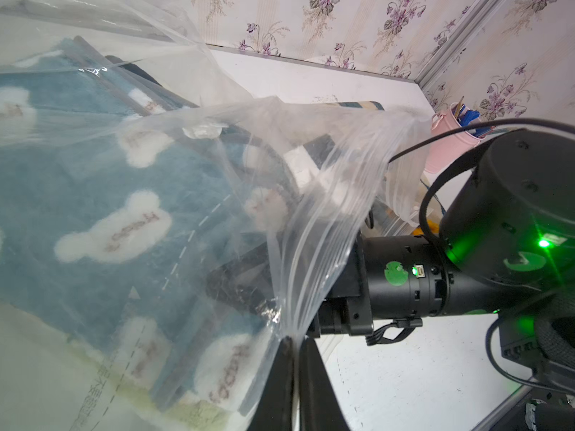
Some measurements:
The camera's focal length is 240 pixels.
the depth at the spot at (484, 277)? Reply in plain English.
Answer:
Approximately 5.3 inches.
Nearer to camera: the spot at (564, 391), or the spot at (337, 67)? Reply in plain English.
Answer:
The spot at (564, 391) is closest.
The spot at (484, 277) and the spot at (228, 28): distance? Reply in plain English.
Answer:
Roughly 23.0 inches.
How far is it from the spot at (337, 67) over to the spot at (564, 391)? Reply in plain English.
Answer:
Just about 27.0 inches.
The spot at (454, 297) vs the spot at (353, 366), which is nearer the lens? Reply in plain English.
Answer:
The closer one is the spot at (454, 297).
